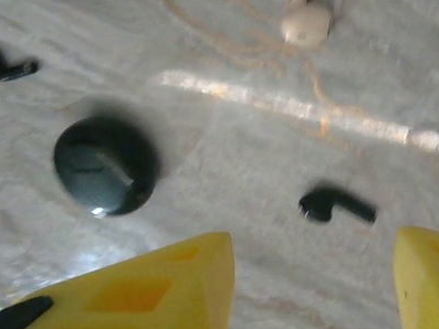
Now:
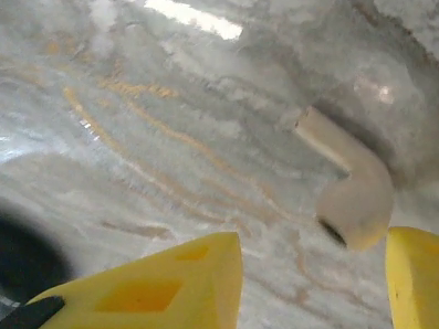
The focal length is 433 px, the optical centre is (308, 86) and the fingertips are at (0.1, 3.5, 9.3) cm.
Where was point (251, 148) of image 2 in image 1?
out of view
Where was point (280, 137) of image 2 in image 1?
out of view
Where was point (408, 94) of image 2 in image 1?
out of view
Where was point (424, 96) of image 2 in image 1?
out of view
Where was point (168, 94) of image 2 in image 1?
out of view
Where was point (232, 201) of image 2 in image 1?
[264, 43]
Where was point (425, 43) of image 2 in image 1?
out of view
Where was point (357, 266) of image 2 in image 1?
[355, 77]
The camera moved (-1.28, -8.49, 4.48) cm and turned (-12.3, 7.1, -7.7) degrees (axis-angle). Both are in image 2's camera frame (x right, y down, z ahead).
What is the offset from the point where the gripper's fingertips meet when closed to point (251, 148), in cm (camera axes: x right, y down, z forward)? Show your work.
Match in image 1: out of view, so can't triangulate
Estimated depth ≈ 10.0 cm
Right of the camera = (x − centre x) × depth / focal length = (251 − 308) × 10.0 / 433 = -1.3 cm
Down from the camera = (y − centre y) × depth / focal length = (148 − 86) × 10.0 / 433 = 1.4 cm
Offset = (right, down, depth) − fingertips = (-1.3, 1.4, 10.0) − (0.1, 3.5, 9.3) = (-1.4, -2.1, 0.7) cm
If I closed now, would that point be between the fingertips? no
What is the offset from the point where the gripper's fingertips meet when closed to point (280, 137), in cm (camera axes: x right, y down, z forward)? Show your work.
Match in image 1: out of view, so can't triangulate
Estimated depth ≈ 9.6 cm
Right of the camera = (x − centre x) × depth / focal length = (280 − 308) × 9.6 / 433 = -0.6 cm
Down from the camera = (y − centre y) × depth / focal length = (137 − 86) × 9.6 / 433 = 1.1 cm
Offset = (right, down, depth) − fingertips = (-0.6, 1.1, 9.6) − (0.1, 3.5, 9.3) = (-0.7, -2.4, 0.3) cm
If I closed now, would that point be between the fingertips? no
